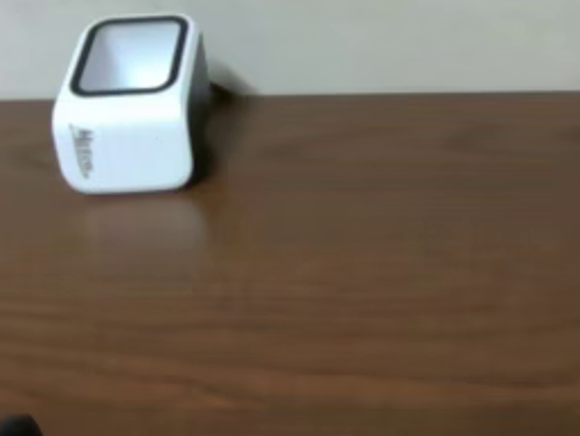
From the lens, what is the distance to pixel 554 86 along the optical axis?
1.898 ft

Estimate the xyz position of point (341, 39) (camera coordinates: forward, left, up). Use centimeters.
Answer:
(59.4, -4.4, 14.5)

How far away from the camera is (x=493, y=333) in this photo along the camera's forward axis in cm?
35.4

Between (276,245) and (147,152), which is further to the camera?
(147,152)

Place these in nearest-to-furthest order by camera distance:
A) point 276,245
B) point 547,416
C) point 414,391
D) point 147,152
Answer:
point 547,416, point 414,391, point 276,245, point 147,152

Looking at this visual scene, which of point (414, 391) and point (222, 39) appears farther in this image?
point (222, 39)

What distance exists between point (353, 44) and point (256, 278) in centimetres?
25.7

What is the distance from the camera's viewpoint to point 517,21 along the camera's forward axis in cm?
55.5

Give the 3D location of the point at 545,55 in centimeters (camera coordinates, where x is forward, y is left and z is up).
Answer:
(56.6, -20.6, 13.1)

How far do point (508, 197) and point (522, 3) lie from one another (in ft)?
0.604

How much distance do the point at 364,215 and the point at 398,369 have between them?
13.8 cm

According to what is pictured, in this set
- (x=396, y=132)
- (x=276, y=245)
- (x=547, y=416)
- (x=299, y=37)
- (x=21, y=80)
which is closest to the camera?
(x=547, y=416)

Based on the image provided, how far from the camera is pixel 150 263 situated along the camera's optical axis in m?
0.445

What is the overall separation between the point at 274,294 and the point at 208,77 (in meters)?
0.288

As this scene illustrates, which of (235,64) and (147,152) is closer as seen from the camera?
(147,152)

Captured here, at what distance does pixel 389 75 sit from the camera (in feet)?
1.980

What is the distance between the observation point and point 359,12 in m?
0.578

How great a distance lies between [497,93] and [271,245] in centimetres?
26.4

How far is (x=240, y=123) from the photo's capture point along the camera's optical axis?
1.967ft

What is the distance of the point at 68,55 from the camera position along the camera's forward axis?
0.654 metres

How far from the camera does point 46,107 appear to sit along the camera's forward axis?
0.669 m

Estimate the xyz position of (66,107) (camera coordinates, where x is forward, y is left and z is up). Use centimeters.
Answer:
(49.5, 14.1, 7.2)

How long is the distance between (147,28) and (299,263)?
0.223 m
